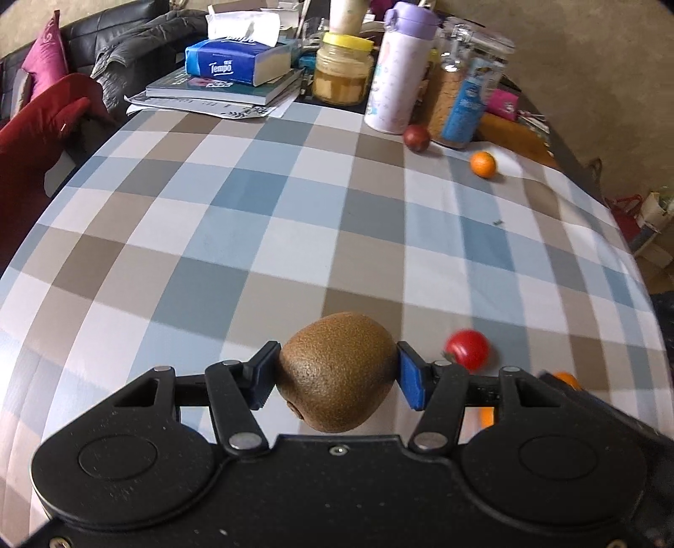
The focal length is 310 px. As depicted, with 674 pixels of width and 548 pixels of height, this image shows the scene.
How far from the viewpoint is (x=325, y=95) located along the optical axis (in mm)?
423

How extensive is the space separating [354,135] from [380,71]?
97mm

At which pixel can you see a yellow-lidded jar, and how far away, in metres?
(342, 75), 0.393 metres

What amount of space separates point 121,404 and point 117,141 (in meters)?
0.422

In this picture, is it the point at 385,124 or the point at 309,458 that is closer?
the point at 309,458

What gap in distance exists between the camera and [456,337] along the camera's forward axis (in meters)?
0.212

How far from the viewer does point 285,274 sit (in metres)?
0.249

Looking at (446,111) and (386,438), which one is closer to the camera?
(386,438)

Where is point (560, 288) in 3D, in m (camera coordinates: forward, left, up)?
(0.293, -0.251, -0.016)

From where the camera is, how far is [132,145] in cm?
32.4

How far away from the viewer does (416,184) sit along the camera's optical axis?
346mm

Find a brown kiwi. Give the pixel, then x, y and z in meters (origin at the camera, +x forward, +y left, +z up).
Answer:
(337, 370), at (0.121, 0.001, -0.038)

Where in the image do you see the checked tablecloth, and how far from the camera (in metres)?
(295,219), 0.284 metres

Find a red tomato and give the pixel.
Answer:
[466,350]

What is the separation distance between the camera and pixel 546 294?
0.931ft

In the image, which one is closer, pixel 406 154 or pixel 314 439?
pixel 314 439

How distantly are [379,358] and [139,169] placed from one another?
1.122 feet

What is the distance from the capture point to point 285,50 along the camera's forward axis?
418 mm

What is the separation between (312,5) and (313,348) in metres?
0.828

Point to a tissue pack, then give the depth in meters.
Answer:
(236, 64), 0.382 meters

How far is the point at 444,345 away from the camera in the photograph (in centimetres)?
23.4

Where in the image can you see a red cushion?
(38, 134)

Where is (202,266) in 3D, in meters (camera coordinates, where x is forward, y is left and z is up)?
(0.240, 0.112, 0.007)
